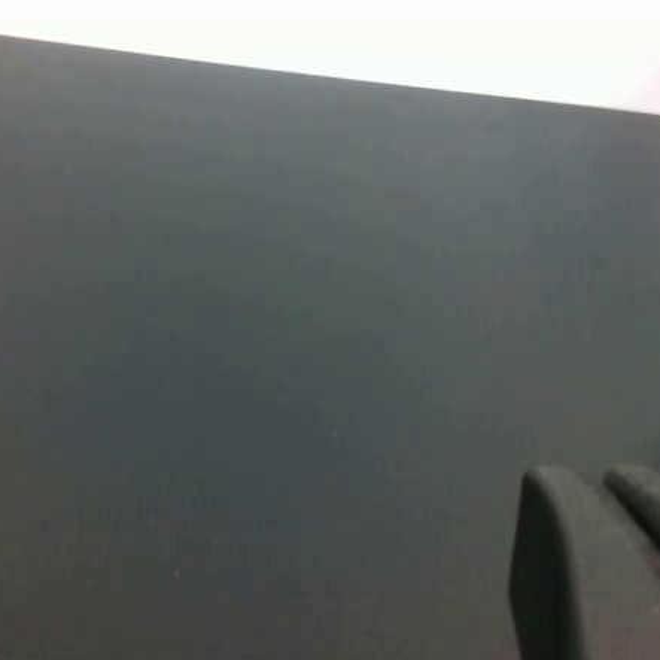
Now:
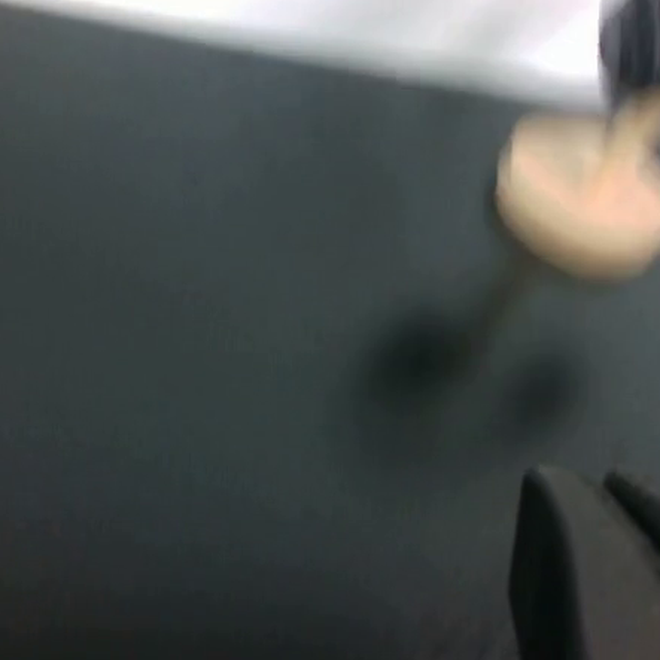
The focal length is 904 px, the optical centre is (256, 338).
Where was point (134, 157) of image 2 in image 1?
[421, 153]
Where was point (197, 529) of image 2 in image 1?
[517, 467]
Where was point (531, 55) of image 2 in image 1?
out of view
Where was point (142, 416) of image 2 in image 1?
[445, 361]
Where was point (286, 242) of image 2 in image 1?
[591, 219]
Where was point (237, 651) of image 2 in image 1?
hidden
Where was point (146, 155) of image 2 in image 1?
[433, 152]
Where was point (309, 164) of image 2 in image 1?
[607, 157]
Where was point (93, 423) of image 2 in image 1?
[393, 365]
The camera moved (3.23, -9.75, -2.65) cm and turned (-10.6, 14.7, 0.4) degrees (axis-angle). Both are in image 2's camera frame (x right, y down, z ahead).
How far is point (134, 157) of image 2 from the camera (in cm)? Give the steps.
Same point in image 1: (421, 153)
Lens distortion: small
With the camera's turn undone = (421, 153) rotated by (10.6, -14.7, -0.4) degrees = (187, -28)
Parallax in y = -28 − 157 = -185 px
Pixels from centre = -28 − 338 = -366 px
Depth = (focal length × move down − pixels from centre × move ahead) / parallax = (904 × (-9.75) − (-366) × (-2.65)) / (-185) = (-8814 − 969.9) / (-185) = -9783.9 / (-185) = 52.9 cm
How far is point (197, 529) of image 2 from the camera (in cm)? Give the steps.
Same point in image 1: (517, 467)
Lens distortion: small
With the camera's turn undone = (517, 467) rotated by (10.6, -14.7, -0.4) degrees = (277, 295)
Parallax in y = 295 − 529 = -234 px
Pixels from centre = 295 − 338 = -43 px
Depth = (focal length × move down − pixels from centre × move ahead) / parallax = (904 × (-9.75) − (-43) × (-2.65)) / (-234) = (-8814 − 113.95) / (-234) = -8927.95 / (-234) = 38.2 cm
